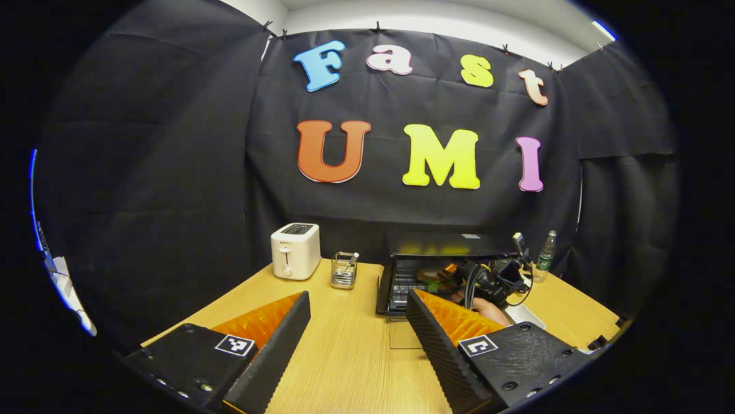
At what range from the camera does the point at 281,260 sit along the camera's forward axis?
548 millimetres

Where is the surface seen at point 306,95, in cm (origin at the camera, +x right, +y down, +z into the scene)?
(-25.6, -53.1, 77.5)

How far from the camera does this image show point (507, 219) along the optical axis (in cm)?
76.8

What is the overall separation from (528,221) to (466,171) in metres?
0.401

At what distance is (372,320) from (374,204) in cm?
48.0

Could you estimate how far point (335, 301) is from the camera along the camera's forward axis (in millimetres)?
475

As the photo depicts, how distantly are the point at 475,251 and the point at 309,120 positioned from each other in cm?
77.5

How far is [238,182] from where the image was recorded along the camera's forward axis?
2.438ft

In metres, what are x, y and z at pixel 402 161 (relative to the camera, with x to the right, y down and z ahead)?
(0.133, -0.194, 0.794)

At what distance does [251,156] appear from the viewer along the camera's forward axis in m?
0.772

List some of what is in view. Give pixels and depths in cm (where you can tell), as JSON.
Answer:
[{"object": "bottle", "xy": [547, 249]}, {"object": "oven", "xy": [446, 249], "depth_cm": 42.7}, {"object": "lowered glass door", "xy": [406, 335]}, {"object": "white toaster", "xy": [295, 249], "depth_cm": 54.4}, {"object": "wooden counter", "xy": [351, 359], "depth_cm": 28.2}, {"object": "small wire holder", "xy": [344, 270]}]

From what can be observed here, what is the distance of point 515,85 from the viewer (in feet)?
2.512

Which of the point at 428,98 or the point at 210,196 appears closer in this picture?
the point at 210,196

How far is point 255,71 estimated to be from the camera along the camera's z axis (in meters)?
0.683

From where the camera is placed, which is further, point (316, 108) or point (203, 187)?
point (316, 108)

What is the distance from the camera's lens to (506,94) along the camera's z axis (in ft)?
2.562

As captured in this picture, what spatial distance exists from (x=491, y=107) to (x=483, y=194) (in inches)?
19.28
